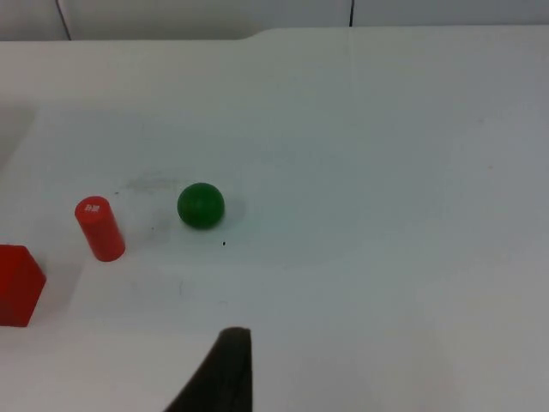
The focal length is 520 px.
Whats the length of the cylinder seen at (99, 228)
In mm, please. Answer in JSON.
Answer:
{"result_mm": 63}
Give your best guess for how wide the green ball seen at (202, 205) is. In mm, please. Answer in JSON.
Answer:
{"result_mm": 44}
How far do you reckon the green ball seen at (202, 205) is from the cylinder seen at (99, 228) in mm? Answer in JSON.
Answer:
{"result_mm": 90}
What distance separates the green ball seen at (202, 205) from the camera in mm? Answer in JSON.
Answer:
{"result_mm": 473}
